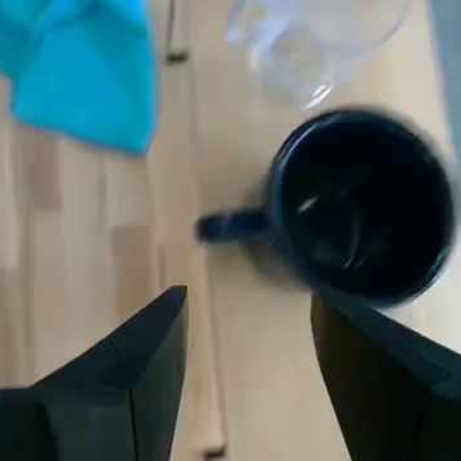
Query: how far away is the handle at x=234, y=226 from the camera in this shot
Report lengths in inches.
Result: 8.4in.
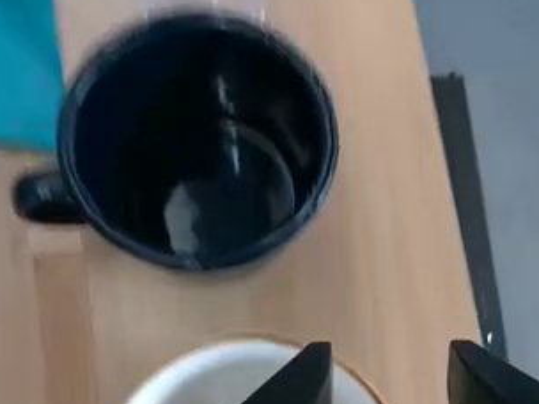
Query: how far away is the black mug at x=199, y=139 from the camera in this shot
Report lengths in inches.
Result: 10.2in.
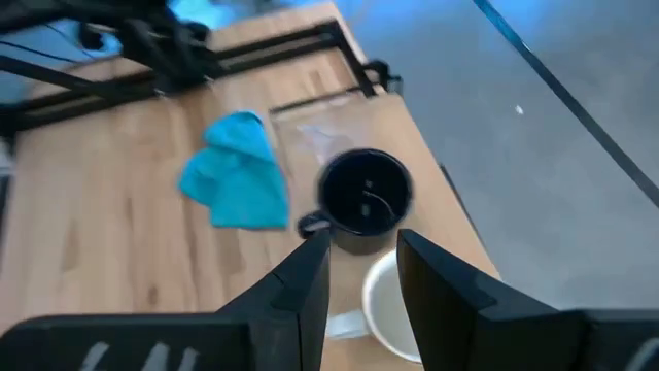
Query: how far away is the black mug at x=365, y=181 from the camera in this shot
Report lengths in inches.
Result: 15.2in.
